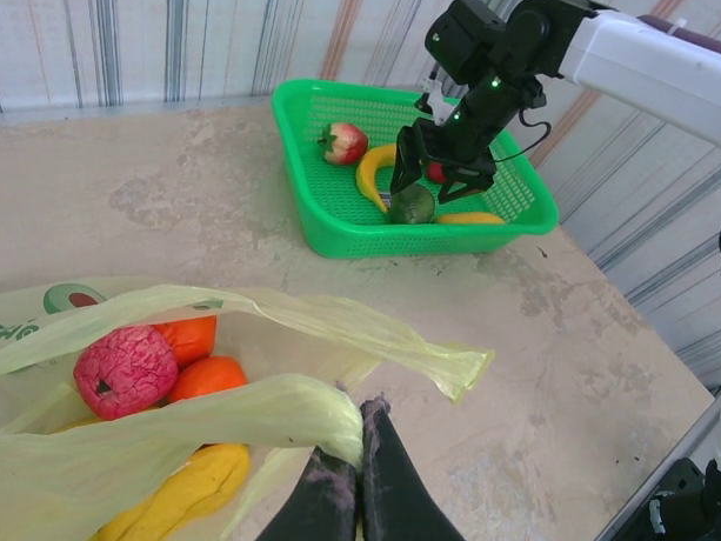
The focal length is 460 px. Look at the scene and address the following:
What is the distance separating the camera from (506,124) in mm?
498

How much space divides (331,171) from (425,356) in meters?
0.45

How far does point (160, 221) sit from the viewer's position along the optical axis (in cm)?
51.3

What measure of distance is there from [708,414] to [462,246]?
16.63 inches

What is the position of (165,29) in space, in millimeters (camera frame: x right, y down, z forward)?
(-251, -309, 575)

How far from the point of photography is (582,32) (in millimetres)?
382

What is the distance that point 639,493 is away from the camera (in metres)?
0.53

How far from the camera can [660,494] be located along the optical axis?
52.7 centimetres

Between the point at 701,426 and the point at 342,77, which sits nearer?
the point at 701,426

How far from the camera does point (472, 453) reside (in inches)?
19.16

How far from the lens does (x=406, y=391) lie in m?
0.50

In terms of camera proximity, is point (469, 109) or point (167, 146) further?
point (167, 146)

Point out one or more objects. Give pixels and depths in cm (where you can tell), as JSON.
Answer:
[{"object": "plastic bag", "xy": [273, 415]}, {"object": "banana", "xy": [179, 494], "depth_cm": 33.3}, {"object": "red fruit", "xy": [126, 371], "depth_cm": 32.4}, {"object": "tabletop", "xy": [155, 186], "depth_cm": 53.9}, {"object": "green basket", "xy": [332, 239], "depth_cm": 51.6}]

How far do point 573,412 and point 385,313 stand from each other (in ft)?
0.86

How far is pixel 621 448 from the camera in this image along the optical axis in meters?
0.56

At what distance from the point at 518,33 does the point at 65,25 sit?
0.50 meters

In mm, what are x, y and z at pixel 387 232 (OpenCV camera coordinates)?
(29, -41, 494)

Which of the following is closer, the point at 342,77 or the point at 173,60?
the point at 173,60
